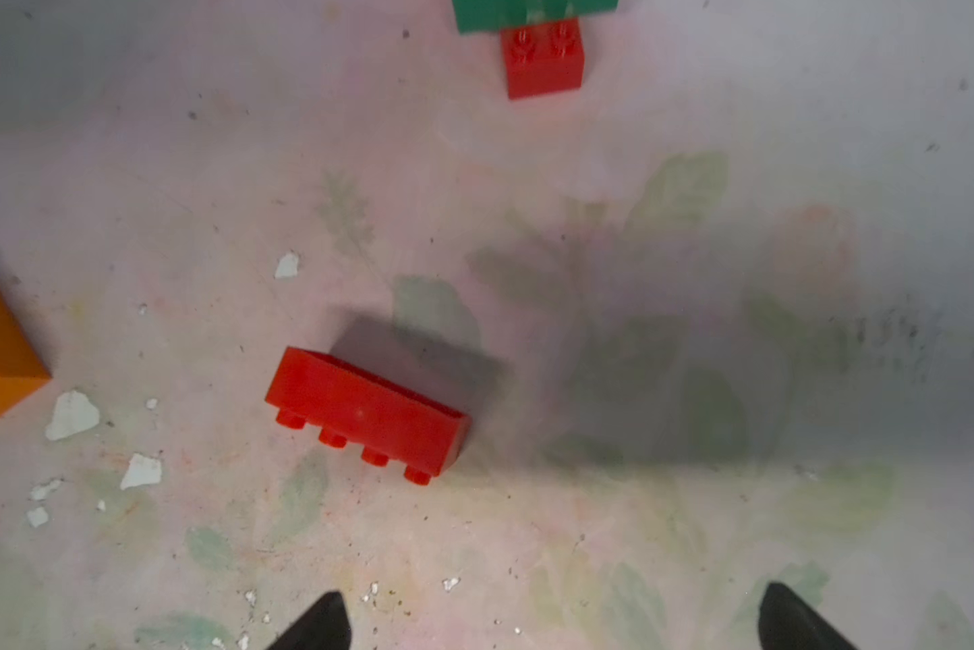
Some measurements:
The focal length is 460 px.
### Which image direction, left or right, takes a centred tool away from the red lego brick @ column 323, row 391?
Right

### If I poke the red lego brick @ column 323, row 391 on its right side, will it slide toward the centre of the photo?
No

